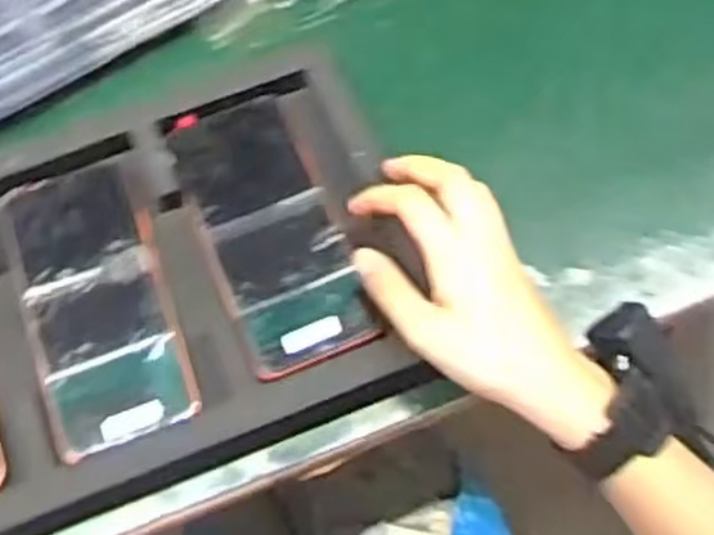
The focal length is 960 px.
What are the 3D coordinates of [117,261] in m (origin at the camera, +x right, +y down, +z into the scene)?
(-0.141, -0.003, 0.564)

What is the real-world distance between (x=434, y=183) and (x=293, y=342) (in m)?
0.120

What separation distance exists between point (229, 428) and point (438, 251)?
154mm

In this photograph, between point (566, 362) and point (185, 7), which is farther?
point (185, 7)

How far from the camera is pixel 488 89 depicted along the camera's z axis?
0.651m

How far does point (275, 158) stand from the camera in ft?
1.931

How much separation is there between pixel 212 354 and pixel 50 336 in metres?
0.094

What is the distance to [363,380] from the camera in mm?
538

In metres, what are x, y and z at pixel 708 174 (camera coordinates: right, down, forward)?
(0.224, -0.059, 0.618)

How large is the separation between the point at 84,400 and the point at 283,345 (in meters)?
0.115

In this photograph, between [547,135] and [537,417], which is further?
[547,135]

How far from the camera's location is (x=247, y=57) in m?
0.628

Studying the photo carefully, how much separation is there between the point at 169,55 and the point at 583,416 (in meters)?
0.349

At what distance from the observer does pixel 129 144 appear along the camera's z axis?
590 millimetres

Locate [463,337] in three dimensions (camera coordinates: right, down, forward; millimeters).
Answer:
(55, 36, 500)

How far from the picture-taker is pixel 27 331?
54.7 cm

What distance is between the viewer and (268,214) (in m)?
0.575

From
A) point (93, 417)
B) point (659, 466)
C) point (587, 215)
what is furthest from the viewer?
point (587, 215)

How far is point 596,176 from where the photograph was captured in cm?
62.0

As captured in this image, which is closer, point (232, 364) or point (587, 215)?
point (232, 364)

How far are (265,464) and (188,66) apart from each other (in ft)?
0.853

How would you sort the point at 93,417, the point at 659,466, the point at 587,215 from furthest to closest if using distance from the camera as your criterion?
the point at 587,215, the point at 93,417, the point at 659,466

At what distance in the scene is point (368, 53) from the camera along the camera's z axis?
656 mm
